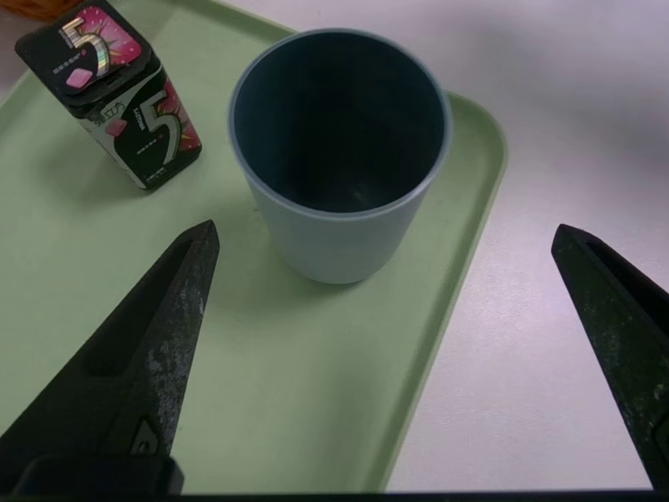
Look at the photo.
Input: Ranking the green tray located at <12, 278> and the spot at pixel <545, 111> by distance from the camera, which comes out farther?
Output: spot at pixel <545, 111>
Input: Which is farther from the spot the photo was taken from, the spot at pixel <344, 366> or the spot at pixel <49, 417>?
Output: spot at pixel <344, 366>
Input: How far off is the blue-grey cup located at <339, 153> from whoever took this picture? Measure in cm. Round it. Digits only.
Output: 22
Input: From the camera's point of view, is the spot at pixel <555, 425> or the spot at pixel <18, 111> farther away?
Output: spot at pixel <18, 111>
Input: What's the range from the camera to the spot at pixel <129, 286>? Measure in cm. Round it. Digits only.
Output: 23
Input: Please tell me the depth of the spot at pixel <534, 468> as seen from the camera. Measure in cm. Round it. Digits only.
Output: 21
